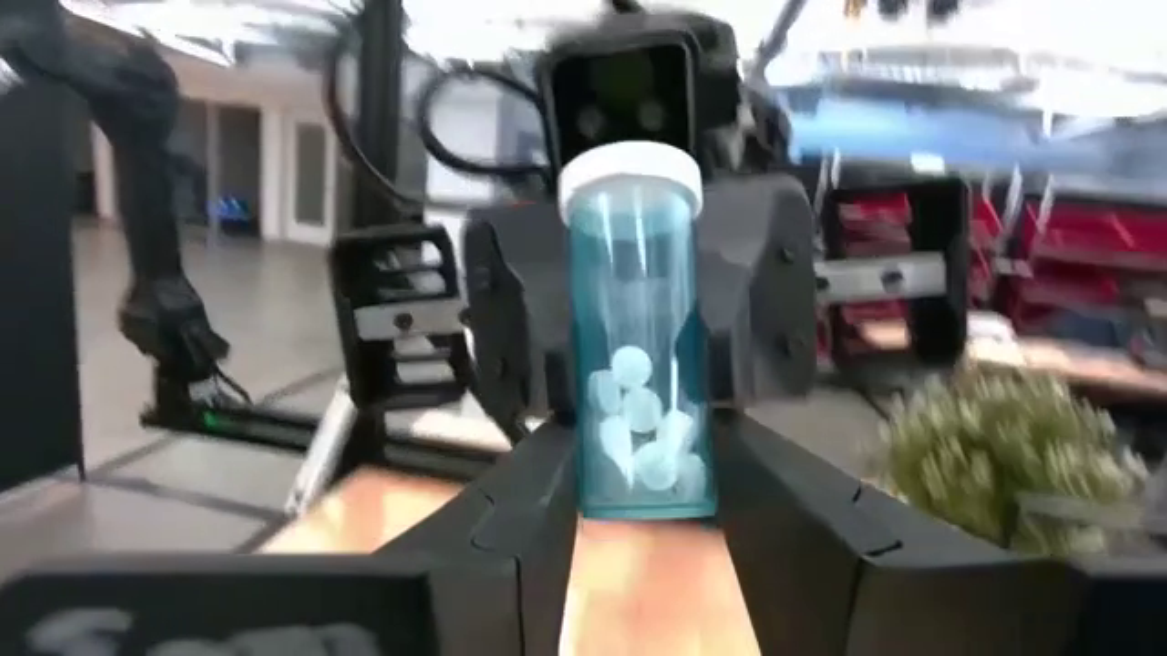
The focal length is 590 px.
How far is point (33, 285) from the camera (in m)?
1.769
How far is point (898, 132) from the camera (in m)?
3.767
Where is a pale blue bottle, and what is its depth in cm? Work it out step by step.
Position in the image: (629, 183)
Edge pixels: (628, 142), (645, 517)
Span in the image = √((645 − 628)² + (517 − 142)²) = 375 px
True span ≈ 6.6 cm
Depth = focal length × true span / span in the image = 590 × 6.6 / 375 = 10.4 cm
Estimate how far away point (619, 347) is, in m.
0.100
